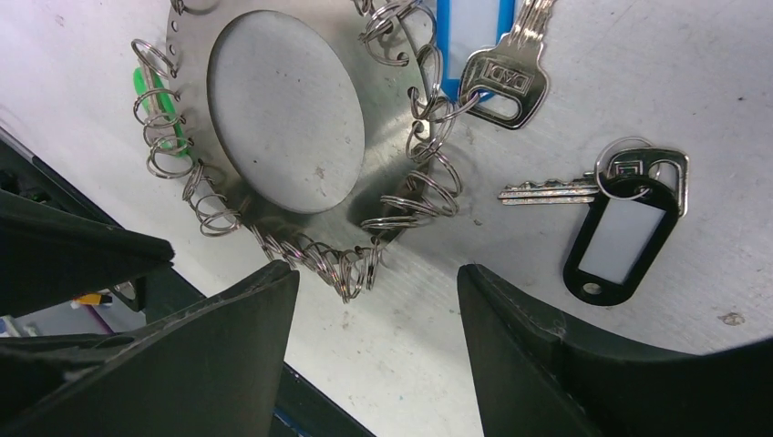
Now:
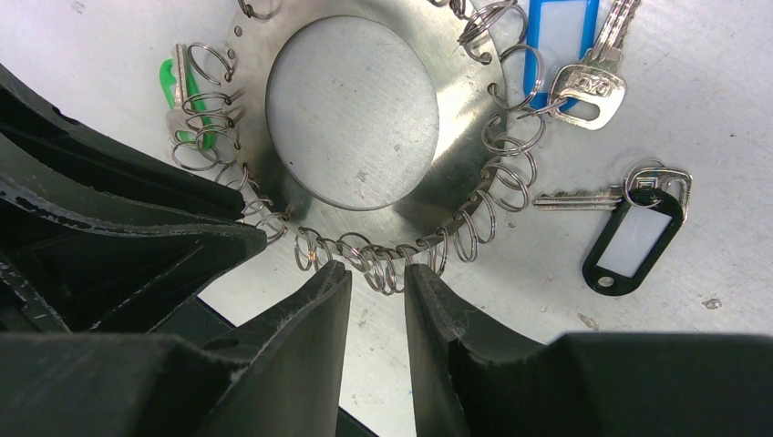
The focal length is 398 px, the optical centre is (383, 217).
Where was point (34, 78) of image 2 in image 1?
[43, 93]
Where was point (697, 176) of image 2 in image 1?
[696, 156]
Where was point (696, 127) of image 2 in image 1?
[690, 92]
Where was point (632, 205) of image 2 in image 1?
[610, 198]
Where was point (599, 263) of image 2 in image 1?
[581, 267]
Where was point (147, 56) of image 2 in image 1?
[119, 63]
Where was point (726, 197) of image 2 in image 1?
[740, 182]
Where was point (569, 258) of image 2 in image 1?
[546, 260]
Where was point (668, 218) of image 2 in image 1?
[661, 213]
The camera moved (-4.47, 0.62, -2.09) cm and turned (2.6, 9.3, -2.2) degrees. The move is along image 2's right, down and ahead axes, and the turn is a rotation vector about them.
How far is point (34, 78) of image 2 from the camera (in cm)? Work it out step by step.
In image 1: (43, 93)
Lens distortion: small
Without the rotation = (43, 93) rotated by (-2.6, -9.3, 2.2) degrees = (-75, 77)
Parallax in x = -75 - 34 = -109 px
Pixels from centre = -75 - 383 = -458 px
Depth = (focal length * move right - pixels from centre * move ahead) / parallax = (398 * (-4.47) - (-458) * (-2.09)) / (-109) = (-1779.06 - 957.22) / (-109) = -2736.28 / (-109) = 25.1 cm
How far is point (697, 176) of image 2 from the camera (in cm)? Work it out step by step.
In image 1: (696, 156)
Lens distortion: small
Without the rotation = (696, 156) rotated by (-2.6, -9.3, 2.2) degrees = (603, 189)
Parallax in x = 603 - 697 = -94 px
Pixels from centre = 603 - 383 = 220 px
Depth = (focal length * move right - pixels from centre * move ahead) / parallax = (398 * (-4.47) - 220 * (-2.09)) / (-94) = (-1779.06 - (-459.8)) / (-94) = -1319.26 / (-94) = 14.0 cm
